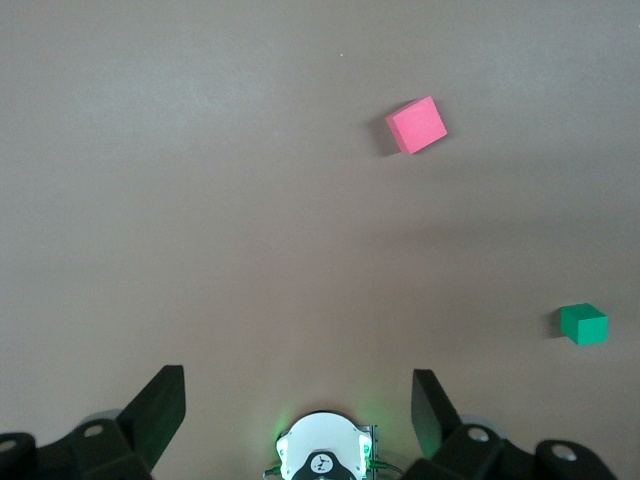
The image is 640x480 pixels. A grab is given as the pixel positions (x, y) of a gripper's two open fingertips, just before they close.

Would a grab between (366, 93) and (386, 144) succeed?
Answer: No

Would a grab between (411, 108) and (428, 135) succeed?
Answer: No

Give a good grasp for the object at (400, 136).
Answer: [[400, 99], [422, 153]]

